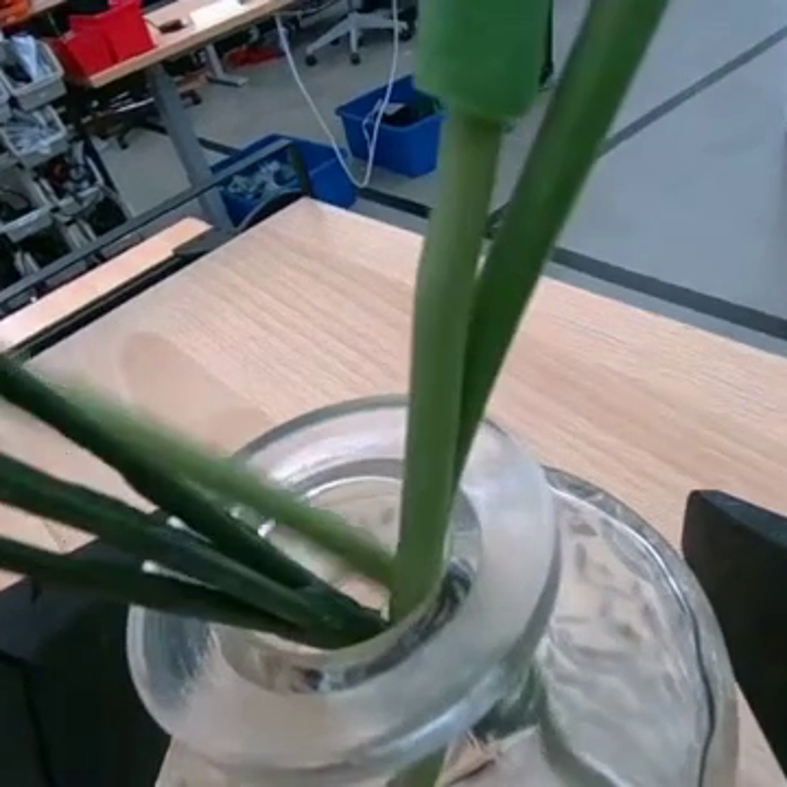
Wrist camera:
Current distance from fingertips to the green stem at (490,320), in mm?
Approximately 46 mm.

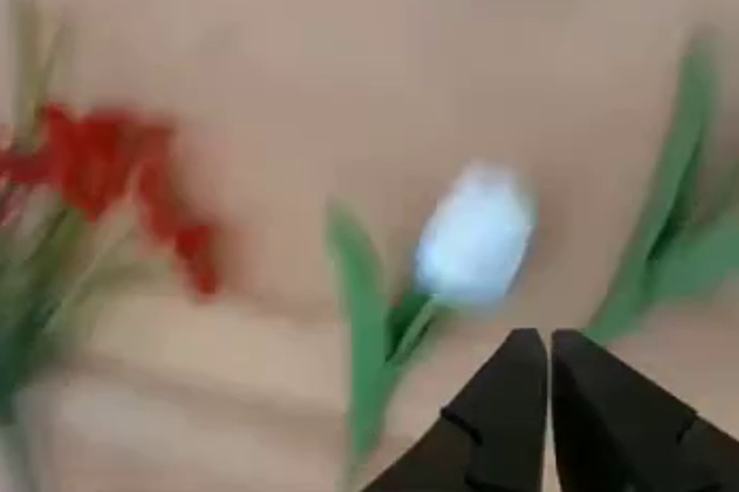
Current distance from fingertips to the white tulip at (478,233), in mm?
Approximately 103 mm.

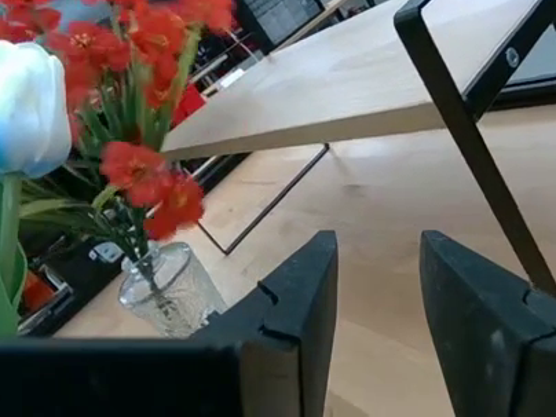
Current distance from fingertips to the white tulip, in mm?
Approximately 122 mm.

